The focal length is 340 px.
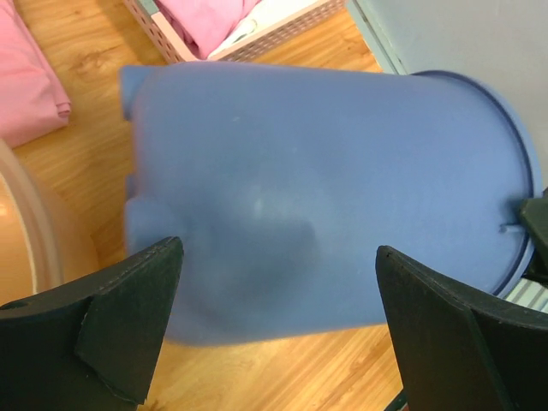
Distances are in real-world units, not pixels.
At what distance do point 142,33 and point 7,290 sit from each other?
0.308 metres

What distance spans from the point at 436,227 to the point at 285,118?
11.6 centimetres

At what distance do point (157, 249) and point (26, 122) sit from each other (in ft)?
0.926

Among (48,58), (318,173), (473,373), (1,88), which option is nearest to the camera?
(473,373)

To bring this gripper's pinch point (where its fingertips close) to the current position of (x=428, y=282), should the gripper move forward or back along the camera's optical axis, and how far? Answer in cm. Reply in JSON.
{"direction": "back", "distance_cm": 5.2}

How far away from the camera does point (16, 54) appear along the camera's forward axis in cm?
31.9

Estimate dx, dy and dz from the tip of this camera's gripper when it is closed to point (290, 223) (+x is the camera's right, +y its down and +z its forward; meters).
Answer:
(0.007, -0.011, 0.020)

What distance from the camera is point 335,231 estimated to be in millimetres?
180

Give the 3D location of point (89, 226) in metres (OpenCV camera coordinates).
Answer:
(-0.198, 0.019, 0.345)

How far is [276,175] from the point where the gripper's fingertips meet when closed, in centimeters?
4.0

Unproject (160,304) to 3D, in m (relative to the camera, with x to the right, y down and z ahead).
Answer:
(-0.044, 0.036, 0.124)

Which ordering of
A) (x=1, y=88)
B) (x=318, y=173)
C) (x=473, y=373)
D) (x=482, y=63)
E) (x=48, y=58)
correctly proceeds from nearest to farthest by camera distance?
1. (x=473, y=373)
2. (x=318, y=173)
3. (x=1, y=88)
4. (x=48, y=58)
5. (x=482, y=63)

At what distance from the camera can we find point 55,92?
333 mm

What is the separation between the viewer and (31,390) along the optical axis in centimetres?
6.5

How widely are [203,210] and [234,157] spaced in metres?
0.030

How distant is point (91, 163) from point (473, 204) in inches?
14.09

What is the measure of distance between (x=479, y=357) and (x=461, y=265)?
174mm

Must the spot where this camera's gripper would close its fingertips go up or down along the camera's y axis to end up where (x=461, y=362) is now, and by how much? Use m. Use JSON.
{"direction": "down", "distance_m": 0.018}

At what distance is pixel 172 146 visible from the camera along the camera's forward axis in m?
0.159

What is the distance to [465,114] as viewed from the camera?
23.4cm

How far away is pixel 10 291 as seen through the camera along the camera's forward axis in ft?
1.034

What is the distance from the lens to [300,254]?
175mm

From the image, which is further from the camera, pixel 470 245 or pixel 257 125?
pixel 470 245

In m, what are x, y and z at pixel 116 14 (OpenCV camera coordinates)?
(-0.188, -0.223, 0.380)

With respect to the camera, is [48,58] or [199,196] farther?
[48,58]

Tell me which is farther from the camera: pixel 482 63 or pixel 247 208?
pixel 482 63

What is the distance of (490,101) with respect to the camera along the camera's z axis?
0.248 metres
